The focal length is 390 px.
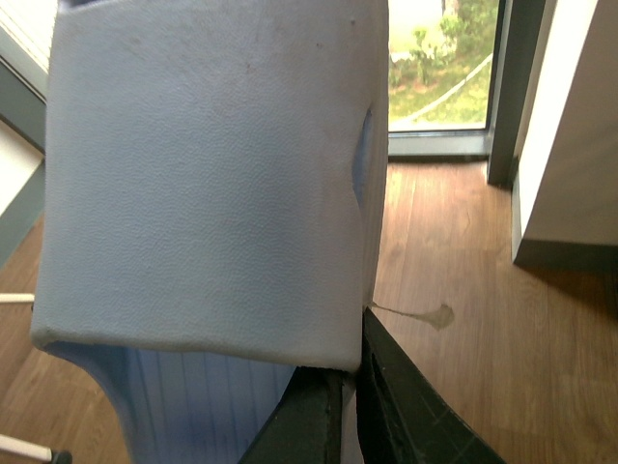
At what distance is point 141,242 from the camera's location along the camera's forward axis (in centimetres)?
6.5

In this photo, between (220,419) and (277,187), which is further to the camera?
(220,419)

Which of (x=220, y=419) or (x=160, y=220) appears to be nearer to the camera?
(x=160, y=220)

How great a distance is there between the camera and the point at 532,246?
764mm

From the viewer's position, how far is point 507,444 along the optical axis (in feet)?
2.09

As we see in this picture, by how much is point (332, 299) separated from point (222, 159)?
1.26 inches

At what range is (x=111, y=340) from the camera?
0.214 ft

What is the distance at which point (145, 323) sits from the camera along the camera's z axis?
64mm

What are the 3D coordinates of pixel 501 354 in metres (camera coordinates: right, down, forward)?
(0.362, 0.219, 0.718)

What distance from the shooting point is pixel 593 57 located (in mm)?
478

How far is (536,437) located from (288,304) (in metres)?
0.75

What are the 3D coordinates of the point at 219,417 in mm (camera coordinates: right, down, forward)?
(-24, 49, 104)

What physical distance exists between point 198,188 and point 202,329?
23 mm

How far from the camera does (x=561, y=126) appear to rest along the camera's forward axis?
1.814ft

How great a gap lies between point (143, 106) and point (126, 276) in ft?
0.10

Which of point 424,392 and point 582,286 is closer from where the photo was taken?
point 424,392

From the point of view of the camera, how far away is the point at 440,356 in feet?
2.44

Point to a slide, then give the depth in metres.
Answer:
[202, 183], 0.065 metres
